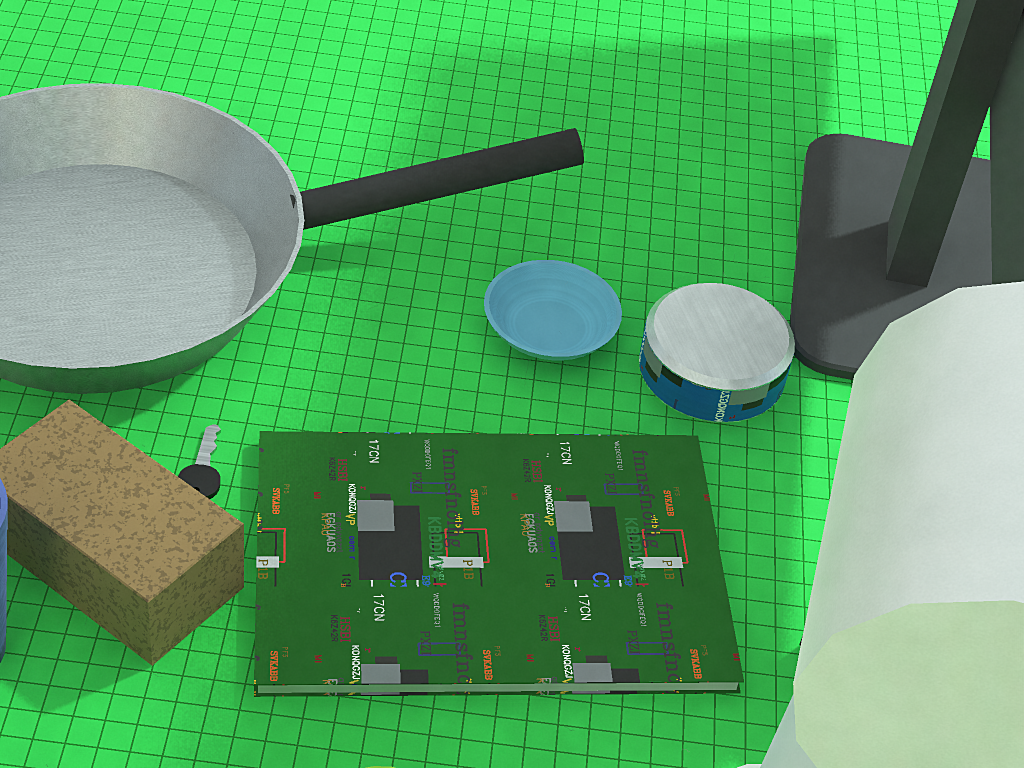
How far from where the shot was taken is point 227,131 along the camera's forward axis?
1.157m

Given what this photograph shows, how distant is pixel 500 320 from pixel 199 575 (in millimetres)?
267

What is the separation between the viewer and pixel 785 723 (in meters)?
0.556

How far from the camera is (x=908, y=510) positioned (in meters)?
0.451

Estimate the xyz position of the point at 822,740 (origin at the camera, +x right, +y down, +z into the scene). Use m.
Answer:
(0.076, 0.087, 0.469)

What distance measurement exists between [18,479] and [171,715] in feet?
0.453

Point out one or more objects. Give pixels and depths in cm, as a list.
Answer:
- book [488, 566]: 98.3 cm
- box [117, 532]: 92.3 cm

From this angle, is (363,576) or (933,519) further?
(363,576)

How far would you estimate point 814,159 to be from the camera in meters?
1.239

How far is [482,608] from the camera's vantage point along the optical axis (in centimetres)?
96.4

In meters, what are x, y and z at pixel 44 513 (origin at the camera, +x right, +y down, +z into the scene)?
(-0.225, 0.062, 0.927)

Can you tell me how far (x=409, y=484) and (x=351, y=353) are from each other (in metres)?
0.111

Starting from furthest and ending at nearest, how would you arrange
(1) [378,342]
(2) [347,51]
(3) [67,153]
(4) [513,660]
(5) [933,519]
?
(2) [347,51] > (3) [67,153] > (1) [378,342] > (4) [513,660] > (5) [933,519]

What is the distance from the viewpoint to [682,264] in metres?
1.172

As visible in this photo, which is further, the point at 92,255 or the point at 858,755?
the point at 92,255

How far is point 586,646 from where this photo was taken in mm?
954

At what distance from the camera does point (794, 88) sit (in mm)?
1306

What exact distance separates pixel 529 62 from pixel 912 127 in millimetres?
260
